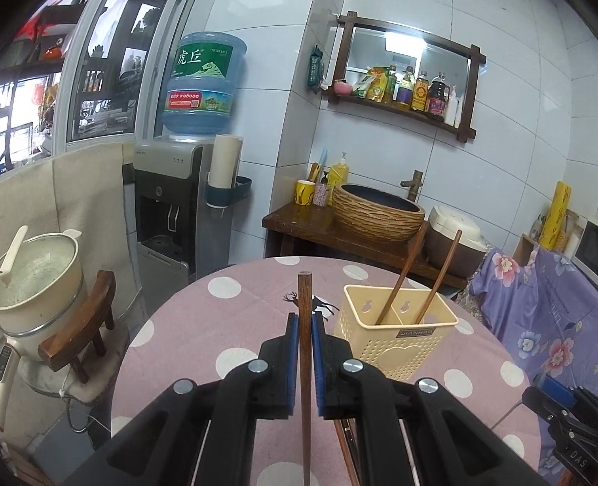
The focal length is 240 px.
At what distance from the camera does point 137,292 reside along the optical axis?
3.075 ft

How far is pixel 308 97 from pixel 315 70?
0.467ft

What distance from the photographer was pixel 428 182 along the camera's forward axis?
106.3cm

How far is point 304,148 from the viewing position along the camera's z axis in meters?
1.105

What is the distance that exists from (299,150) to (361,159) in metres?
0.321

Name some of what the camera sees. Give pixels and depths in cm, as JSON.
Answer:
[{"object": "table", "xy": [226, 308], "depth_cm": 42.1}, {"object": "single dark brown wooden chopstick", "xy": [305, 371], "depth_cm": 11.7}]

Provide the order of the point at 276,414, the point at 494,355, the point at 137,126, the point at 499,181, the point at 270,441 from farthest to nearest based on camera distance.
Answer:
the point at 499,181 → the point at 137,126 → the point at 494,355 → the point at 270,441 → the point at 276,414

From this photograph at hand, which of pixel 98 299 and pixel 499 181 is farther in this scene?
pixel 499 181

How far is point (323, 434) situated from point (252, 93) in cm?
101.1

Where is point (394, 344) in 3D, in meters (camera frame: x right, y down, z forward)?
(0.105, 0.111, 0.236)

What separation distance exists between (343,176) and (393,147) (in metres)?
0.298

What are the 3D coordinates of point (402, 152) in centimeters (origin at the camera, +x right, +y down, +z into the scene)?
(50.1, -45.1, 105.8)

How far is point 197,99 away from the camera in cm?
63.4

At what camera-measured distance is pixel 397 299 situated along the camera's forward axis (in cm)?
29.3

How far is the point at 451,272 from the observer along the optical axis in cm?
72.1

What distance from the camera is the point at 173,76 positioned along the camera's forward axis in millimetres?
595

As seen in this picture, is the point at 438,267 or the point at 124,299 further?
the point at 124,299

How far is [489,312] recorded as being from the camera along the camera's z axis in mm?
647
